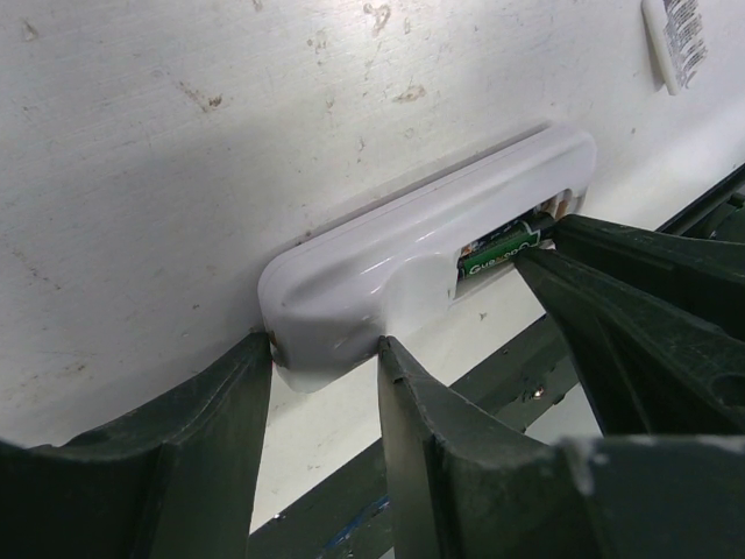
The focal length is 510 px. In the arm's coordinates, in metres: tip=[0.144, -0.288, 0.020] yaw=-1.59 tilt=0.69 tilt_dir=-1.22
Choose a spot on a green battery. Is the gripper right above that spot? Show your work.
Green battery: at (523, 235)
Spot straight below the gripper: (323, 342)
Offset right in the image ~ 0.075 m
Offset up in the image ~ 0.015 m
Image right, in the arm's axes = (cos(yaw), sin(yaw)) = (cos(-1.59), sin(-1.59)) = (-0.019, -1.000)
Image up, in the arm's axes = (-sin(yaw), cos(yaw)) = (1.000, -0.019)
Move = offset right * image right + offset up * image up = 0.075 * (-0.019, -1.000) + 0.015 * (1.000, -0.019) = (0.014, -0.075) m
New position = tip + move = (0.144, -0.288) + (0.014, -0.075) = (0.158, -0.363) m
Length of the move = sqrt(0.014**2 + (-0.075)**2) = 0.076 m
Lined up (within 0.02 m)? 0.076 >= 0.02, so no
